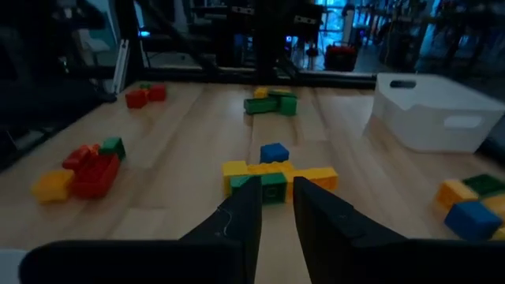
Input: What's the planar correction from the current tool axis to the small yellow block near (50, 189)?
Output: left 24.0 centimeters, down 9.2 centimeters
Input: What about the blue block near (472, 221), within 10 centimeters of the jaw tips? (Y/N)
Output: N
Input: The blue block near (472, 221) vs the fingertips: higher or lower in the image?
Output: lower
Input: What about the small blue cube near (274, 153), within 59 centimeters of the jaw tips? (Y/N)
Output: Y
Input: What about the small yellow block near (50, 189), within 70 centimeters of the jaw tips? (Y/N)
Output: Y
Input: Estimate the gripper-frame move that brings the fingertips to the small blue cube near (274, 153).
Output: right 1.5 centimeters, down 8.0 centimeters, forward 22.6 centimeters
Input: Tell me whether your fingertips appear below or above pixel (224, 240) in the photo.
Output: above
